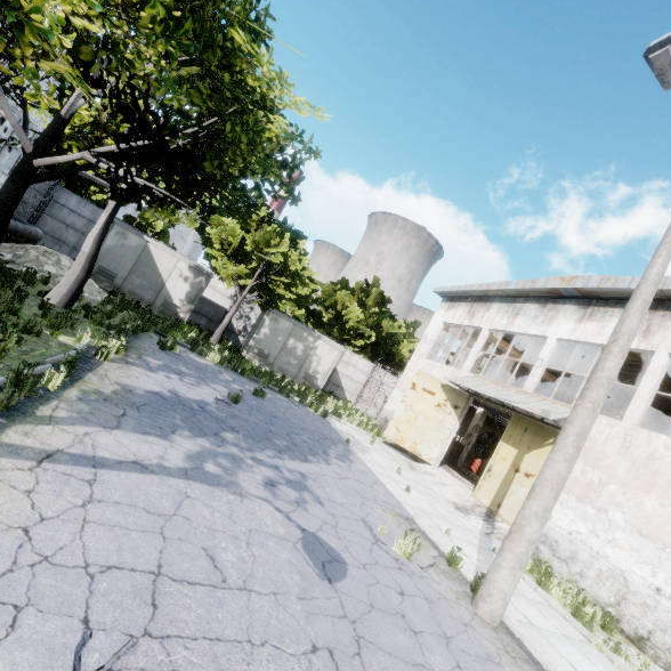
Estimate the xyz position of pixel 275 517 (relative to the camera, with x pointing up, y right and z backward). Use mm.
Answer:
(-2913, -959, -5867)

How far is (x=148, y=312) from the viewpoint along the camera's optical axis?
1738 cm

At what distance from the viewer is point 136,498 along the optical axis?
4530mm

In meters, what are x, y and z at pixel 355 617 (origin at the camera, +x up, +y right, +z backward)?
(-3.50, 0.25, -4.53)

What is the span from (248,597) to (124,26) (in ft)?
22.3

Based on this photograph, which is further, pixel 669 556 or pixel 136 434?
pixel 669 556

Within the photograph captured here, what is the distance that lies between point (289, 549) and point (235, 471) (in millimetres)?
1967

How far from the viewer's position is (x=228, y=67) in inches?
251

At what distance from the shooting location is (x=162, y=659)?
2858 mm

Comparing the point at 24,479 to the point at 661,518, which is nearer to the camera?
the point at 24,479

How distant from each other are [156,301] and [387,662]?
1940cm

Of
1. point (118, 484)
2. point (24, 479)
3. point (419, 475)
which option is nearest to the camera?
point (24, 479)

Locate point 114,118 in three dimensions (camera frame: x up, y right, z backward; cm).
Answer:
(338, -343, -570)

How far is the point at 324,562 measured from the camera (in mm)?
5377

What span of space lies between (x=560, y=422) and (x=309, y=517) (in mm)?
11314

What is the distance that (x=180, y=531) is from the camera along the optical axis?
438 centimetres

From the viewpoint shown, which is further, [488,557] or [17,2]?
[488,557]

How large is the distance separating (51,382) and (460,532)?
10775 mm

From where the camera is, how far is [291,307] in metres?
22.6

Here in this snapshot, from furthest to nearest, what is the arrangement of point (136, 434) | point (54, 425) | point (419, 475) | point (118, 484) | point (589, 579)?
point (419, 475) > point (589, 579) > point (136, 434) > point (54, 425) > point (118, 484)

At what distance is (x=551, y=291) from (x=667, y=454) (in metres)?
8.18

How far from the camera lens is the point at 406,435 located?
60.2 feet

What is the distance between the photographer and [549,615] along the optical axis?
8071 mm
